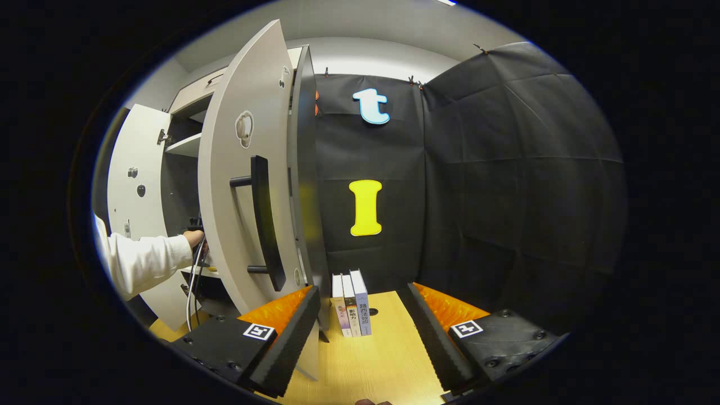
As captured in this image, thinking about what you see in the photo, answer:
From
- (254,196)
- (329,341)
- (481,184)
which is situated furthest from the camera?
(481,184)

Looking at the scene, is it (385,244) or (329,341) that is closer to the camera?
(329,341)

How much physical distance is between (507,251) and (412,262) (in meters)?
0.637

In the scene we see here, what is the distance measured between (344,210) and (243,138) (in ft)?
2.567

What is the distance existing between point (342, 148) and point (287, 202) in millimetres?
639

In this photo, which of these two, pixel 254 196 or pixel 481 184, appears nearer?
pixel 254 196

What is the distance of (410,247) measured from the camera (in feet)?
3.440

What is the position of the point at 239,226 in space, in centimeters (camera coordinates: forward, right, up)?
(15.2, -12.2, -2.3)

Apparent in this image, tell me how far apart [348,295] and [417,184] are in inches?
30.57

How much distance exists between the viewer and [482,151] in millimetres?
607

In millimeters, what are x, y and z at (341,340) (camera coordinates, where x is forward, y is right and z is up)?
(479, -70, -549)

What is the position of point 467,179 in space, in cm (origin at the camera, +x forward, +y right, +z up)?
(71.6, 48.5, 14.3)

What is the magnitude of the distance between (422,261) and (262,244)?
109.5 centimetres

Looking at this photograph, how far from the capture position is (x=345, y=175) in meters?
0.908

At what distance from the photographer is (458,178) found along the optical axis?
771mm

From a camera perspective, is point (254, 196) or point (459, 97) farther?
point (459, 97)

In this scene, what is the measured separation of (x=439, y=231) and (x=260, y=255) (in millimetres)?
924

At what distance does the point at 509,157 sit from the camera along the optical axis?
1.583 feet

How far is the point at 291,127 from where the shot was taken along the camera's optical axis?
342mm

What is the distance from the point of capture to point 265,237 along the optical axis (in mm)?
148

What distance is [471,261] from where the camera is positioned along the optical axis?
0.700 m

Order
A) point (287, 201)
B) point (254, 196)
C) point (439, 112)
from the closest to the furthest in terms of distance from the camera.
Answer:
1. point (254, 196)
2. point (287, 201)
3. point (439, 112)

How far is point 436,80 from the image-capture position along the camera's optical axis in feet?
2.544
